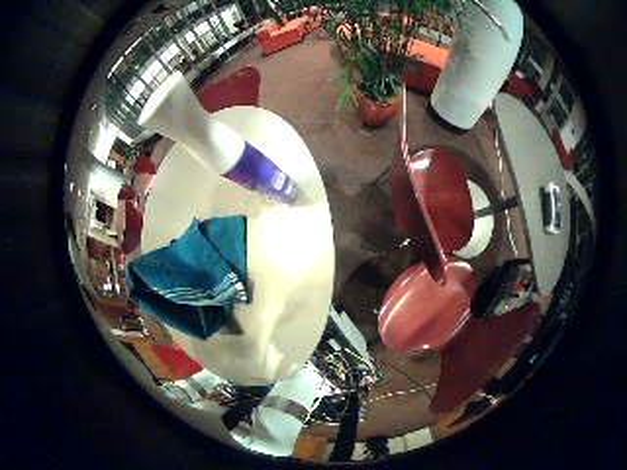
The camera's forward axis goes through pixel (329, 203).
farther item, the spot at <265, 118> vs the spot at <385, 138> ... The spot at <385, 138>
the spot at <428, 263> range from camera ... 24.4 cm
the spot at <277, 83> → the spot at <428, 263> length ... 249.2 cm
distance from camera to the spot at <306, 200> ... 26.7 cm
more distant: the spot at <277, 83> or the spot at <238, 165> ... The spot at <277, 83>
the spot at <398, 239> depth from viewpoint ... 92.0 cm
